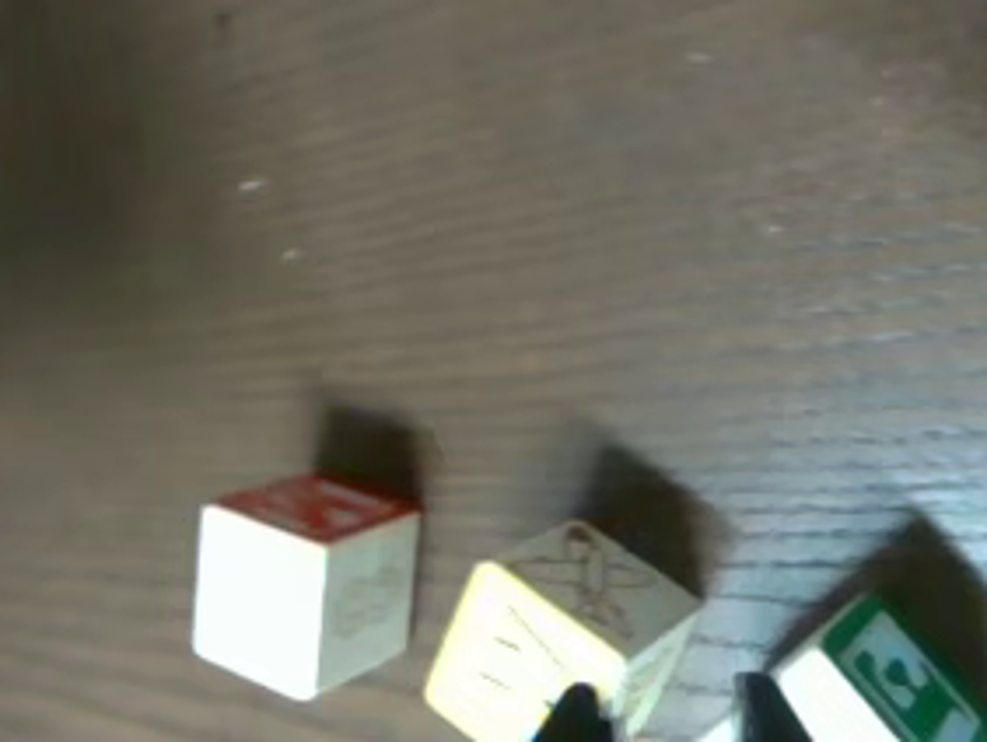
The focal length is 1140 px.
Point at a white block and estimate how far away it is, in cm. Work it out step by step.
Pixel: (302, 540)
Opposite edges: (297, 698), (313, 478)
Apparent size = sqrt((313 - 297)^2 + (698 - 478)^2) = 221 px
Physical size ≈ 4.2 cm
Depth = focal length * physical size / apparent size = 1140 * 4.2 / 221 = 21.7 cm
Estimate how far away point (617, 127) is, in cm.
19.6
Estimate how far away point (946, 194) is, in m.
0.17
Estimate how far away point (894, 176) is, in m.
0.17
